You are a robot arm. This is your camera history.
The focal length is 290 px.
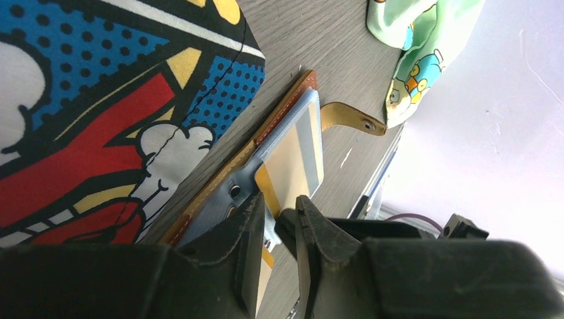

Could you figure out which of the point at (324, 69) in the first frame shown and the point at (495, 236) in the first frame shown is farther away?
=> the point at (495, 236) in the first frame shown
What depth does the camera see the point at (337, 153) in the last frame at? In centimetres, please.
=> approx. 27.1 centimetres
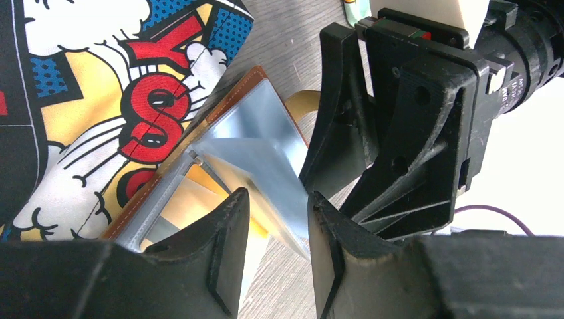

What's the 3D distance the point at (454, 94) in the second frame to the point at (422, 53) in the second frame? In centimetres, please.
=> approx. 2.5 centimetres
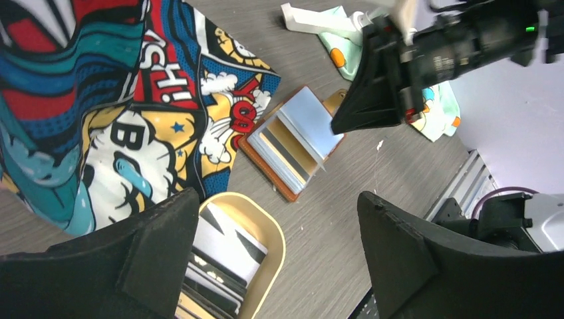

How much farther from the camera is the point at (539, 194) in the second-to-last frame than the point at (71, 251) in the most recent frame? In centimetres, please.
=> 48.8 centimetres
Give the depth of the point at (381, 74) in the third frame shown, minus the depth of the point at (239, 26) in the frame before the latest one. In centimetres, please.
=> 10.8 centimetres
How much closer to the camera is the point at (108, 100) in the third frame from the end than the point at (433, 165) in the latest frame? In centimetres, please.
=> 50.7 centimetres
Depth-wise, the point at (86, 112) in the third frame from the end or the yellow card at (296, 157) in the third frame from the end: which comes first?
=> the point at (86, 112) in the third frame from the end
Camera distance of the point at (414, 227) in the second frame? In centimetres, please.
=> approx. 16.1 centimetres
